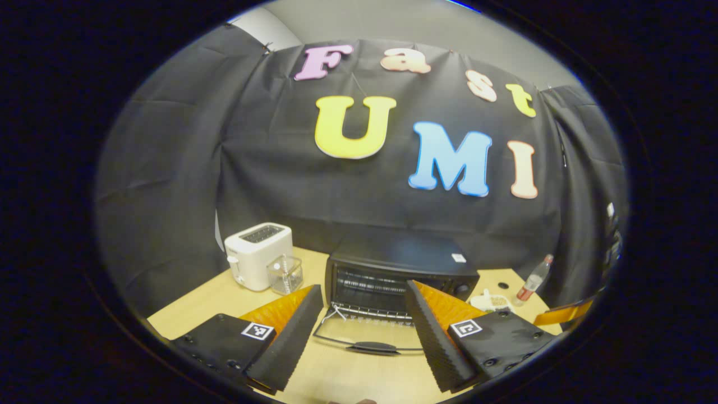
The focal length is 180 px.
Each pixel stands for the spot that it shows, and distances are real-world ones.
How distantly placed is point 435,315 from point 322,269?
1.972 feet

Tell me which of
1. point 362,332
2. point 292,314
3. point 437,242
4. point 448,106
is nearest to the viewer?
point 292,314

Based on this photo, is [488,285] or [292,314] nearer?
[292,314]

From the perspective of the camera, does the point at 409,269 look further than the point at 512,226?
No

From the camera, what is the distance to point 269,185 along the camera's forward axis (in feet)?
2.391

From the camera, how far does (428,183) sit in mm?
682

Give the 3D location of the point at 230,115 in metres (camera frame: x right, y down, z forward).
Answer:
(-0.706, -0.562, 0.662)

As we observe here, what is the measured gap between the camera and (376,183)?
702 mm

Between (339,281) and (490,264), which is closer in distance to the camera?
(339,281)

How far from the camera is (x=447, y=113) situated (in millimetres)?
605

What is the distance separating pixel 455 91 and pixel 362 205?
2.398 feet

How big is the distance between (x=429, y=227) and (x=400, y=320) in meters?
0.450

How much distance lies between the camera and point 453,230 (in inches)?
27.04

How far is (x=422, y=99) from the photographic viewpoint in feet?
1.992

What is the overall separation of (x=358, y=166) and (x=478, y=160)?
0.523 m

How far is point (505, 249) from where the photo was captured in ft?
2.095

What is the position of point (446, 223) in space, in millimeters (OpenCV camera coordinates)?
(362, 80, 689)

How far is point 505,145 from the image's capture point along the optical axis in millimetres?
580

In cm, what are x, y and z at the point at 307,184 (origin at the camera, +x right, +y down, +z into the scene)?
(-22.0, -10.3, 72.2)

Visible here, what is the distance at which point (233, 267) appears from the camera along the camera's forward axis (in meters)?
0.384

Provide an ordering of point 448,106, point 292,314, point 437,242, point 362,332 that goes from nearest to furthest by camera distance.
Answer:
point 292,314 → point 362,332 → point 437,242 → point 448,106

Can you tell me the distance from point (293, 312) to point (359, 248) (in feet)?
1.100

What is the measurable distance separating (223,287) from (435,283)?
1.987ft
